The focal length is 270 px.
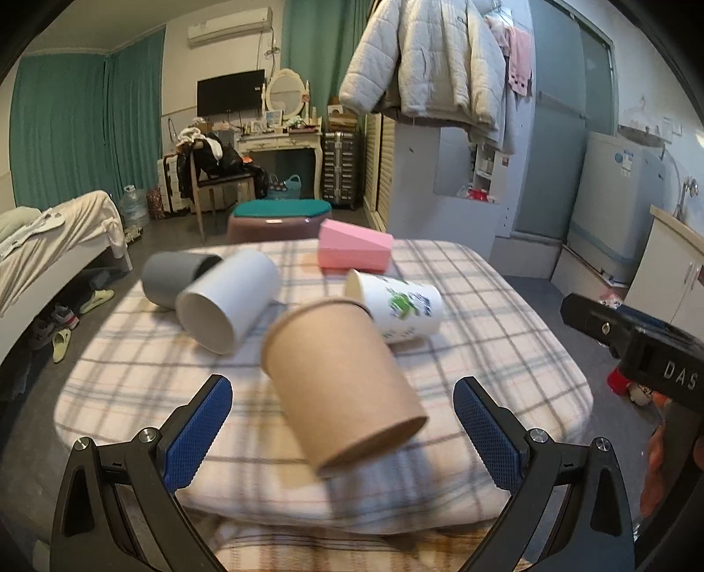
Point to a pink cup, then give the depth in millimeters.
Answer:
(352, 250), 346 millimeters

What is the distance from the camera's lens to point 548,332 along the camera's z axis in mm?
269

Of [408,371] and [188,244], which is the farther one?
[188,244]

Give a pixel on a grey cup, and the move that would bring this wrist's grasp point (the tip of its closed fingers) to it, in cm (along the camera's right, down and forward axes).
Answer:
[172,276], offset (-18.4, -6.2, 12.2)

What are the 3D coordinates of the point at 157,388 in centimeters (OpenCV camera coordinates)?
(-17.0, 8.0, 19.9)

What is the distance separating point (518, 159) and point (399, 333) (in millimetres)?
1409

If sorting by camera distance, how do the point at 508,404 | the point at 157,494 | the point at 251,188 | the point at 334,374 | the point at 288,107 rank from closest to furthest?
the point at 157,494 < the point at 334,374 < the point at 508,404 < the point at 251,188 < the point at 288,107

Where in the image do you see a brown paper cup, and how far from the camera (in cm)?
[344,378], 13.3 cm

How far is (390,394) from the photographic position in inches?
5.01

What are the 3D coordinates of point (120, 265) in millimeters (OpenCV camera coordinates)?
(-1459, -234, 1336)

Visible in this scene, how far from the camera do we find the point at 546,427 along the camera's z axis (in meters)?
0.17

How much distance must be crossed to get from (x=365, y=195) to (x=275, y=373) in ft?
7.77

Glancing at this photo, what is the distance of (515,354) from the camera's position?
242mm

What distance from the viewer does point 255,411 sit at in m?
0.19

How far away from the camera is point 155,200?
2205mm

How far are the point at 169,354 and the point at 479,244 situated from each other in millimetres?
1461

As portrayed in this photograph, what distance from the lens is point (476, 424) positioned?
0.09 metres

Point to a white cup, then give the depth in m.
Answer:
(229, 304), 0.215 m

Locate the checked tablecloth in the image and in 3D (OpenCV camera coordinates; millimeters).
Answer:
(484, 333), at (159, 36, 271)

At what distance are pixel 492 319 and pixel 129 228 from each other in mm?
2872

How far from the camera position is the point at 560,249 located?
4.326 ft

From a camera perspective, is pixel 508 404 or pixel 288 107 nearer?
pixel 508 404
